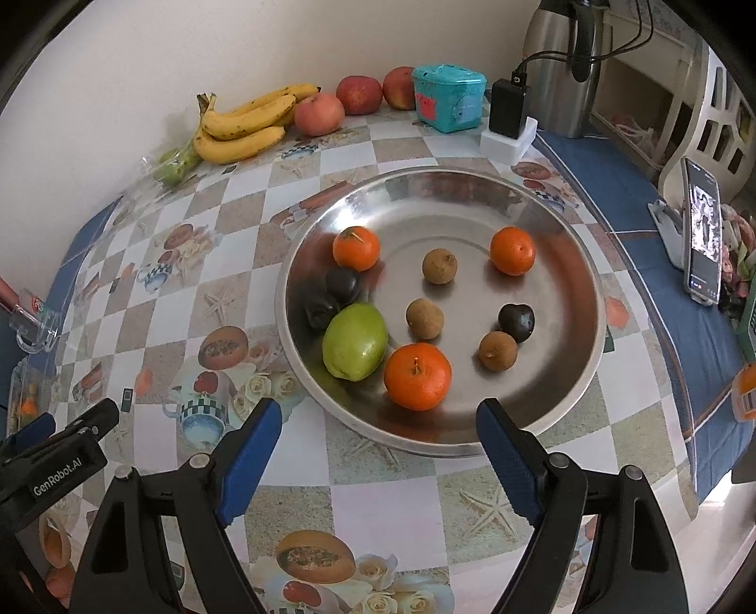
[request] I need the width of the green fruit at column 355, row 339. [cm]
[reply] 3.8 centimetres
[request] Tell me which of the teal box and the green fruit at column 355, row 339 is more distant from the lens.
[reply] the teal box
[request] How much distance separates the camera from the shiny silver tray (cm)?
[reply] 24.6 centimetres
